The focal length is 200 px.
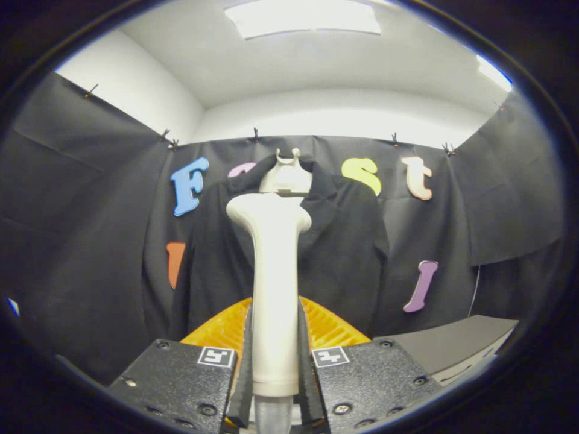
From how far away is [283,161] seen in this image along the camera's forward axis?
0.478m

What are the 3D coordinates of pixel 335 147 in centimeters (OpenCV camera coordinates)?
(26.1, -44.7, 102.4)

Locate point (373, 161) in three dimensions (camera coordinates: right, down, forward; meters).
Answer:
(0.452, -0.343, 0.964)

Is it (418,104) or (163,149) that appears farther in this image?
(418,104)

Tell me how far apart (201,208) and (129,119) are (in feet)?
3.304

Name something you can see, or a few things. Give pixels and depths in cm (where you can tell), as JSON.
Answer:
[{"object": "garment steamer", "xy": [274, 283]}, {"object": "grey desk", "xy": [453, 344]}, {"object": "dark jacket", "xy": [345, 253], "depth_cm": 36.1}, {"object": "black cloth wall", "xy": [86, 241]}, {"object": "bright light panel", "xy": [303, 18]}]

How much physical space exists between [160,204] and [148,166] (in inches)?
10.82

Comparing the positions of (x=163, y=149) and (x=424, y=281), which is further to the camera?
(x=163, y=149)

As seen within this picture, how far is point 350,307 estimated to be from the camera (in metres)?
0.313

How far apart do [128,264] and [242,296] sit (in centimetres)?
84.5

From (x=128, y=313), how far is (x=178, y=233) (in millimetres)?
610

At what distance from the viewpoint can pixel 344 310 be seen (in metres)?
0.310

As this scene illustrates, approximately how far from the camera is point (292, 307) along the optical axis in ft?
0.363

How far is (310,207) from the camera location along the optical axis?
0.395 m

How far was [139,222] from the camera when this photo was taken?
2.731 feet

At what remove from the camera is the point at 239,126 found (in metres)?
1.673

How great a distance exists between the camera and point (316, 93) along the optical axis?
158.7 cm

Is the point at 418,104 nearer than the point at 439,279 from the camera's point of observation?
No
